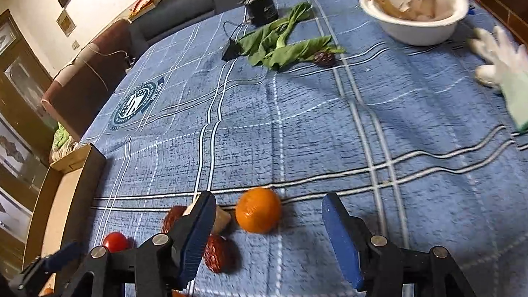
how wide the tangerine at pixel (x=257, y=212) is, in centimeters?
About 3.2 centimeters.
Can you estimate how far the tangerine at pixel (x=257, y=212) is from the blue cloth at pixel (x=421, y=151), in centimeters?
Around 12.8 centimeters.
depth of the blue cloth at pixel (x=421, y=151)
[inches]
5.4 inches from the camera.
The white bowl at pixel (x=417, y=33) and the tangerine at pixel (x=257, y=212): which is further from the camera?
That would be the white bowl.
